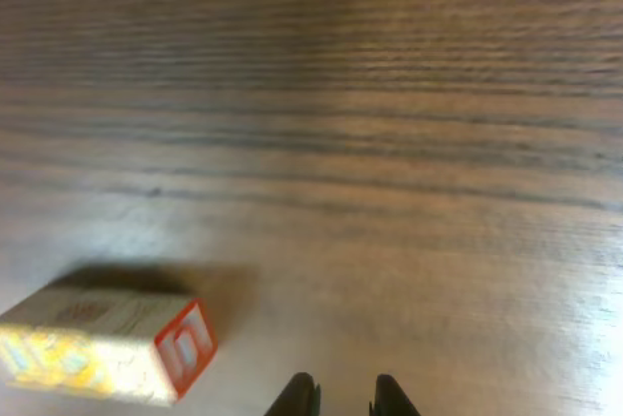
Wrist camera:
The block at x=96, y=343 is at a depth of 16 cm.
Relative to the end effector, the block at x=96, y=343 falls on the left.
